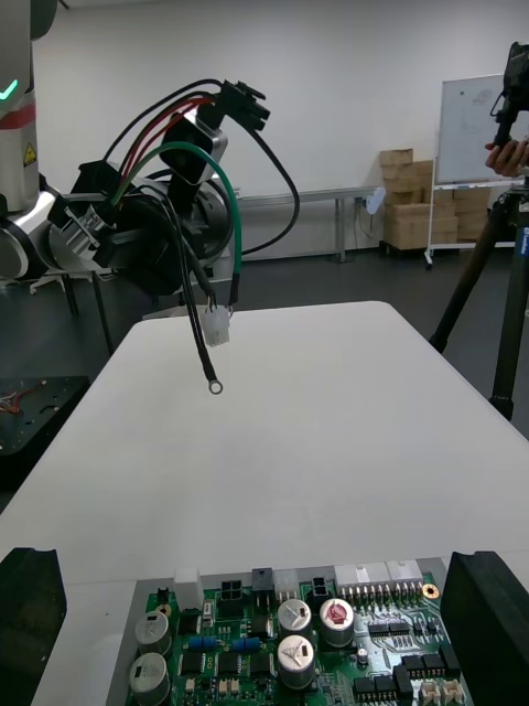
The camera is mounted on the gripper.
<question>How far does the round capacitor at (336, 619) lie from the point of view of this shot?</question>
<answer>0.22 meters.</answer>
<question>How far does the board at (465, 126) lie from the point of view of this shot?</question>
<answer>4.10 meters.</answer>
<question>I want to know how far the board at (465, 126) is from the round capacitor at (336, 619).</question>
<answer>4.92 meters.</answer>
